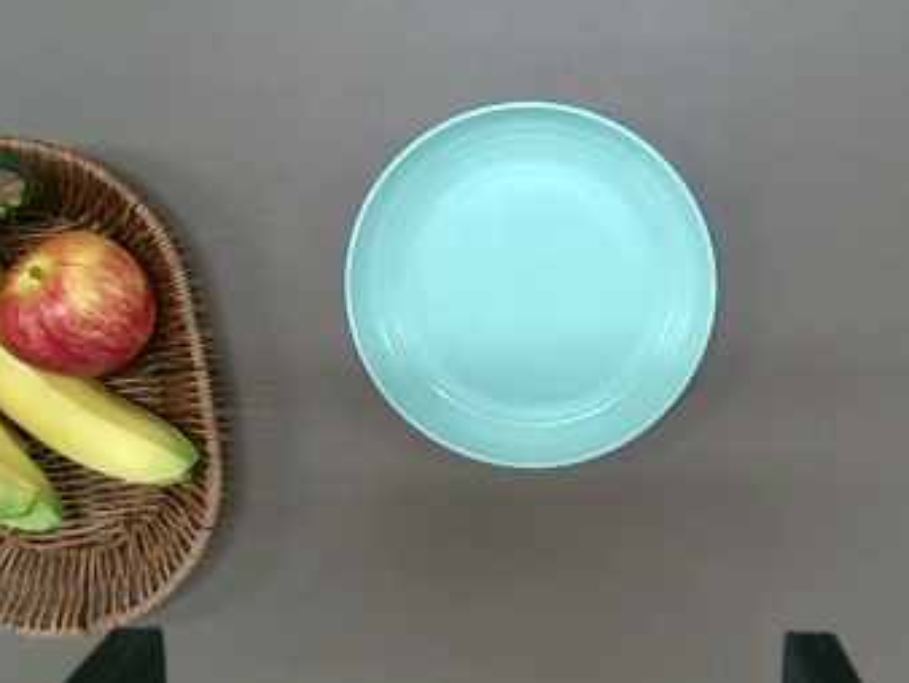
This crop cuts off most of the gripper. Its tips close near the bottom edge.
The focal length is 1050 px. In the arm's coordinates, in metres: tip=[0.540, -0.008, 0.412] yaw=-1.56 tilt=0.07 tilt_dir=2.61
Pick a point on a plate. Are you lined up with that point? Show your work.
Plate: pixel (531, 254)
Where the gripper would land: (554, 259)
Gap right in the image ≈ -0.012 m
Gap up in the image ≈ 0.003 m
Image right, in the arm's axes = (cos(yaw), sin(yaw)) = (cos(-1.56), sin(-1.56)) = (0.011, -1.000)
Image up, in the arm's axes = (-sin(yaw), cos(yaw)) = (1.000, 0.011)
Move = gap right * image right + gap up * image up = -0.012 * (0.011, -1.000) + 0.003 * (1.000, 0.011) = (0.003, 0.012) m
Goal = tip + move = (0.540, -0.008) + (0.003, 0.012) = (0.543, 0.004) m
Length of the move = sqrt(0.003^2 + 0.012^2) = 0.012 m
Lined up (within 0.02 m)? 0.012 < 0.02, so yes
